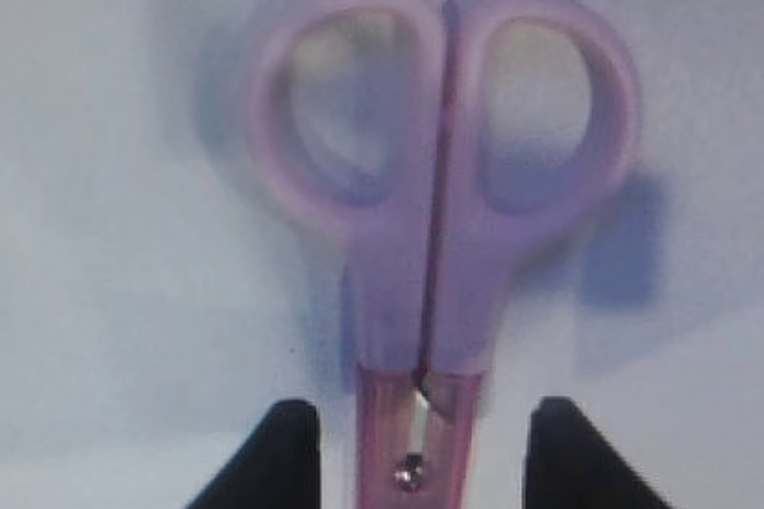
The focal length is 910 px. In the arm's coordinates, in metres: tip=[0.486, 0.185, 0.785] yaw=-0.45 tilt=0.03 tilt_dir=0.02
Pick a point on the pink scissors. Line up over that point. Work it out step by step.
Pink scissors: at (433, 248)
Going straight down, the gripper lands at: (421, 402)
Gap right in the image ≈ 0.002 m
Gap up in the image ≈ 0.024 m
Image right, in the arm's axes = (cos(yaw), sin(yaw)) = (cos(-0.45), sin(-0.45)) = (0.900, -0.435)
Image up, in the arm's axes = (-sin(yaw), cos(yaw)) = (0.435, 0.900)
Move = gap right * image right + gap up * image up = 0.002 * (0.900, -0.435) + 0.024 * (0.435, 0.900) = (0.012, 0.021) m
New position = tip + move = (0.486, 0.185) + (0.012, 0.021) = (0.498, 0.206) m
Length of the move = sqrt(0.012^2 + 0.021^2) = 0.024 m
Already lined up (within 0.02 m)? 0.024 >= 0.02, so no
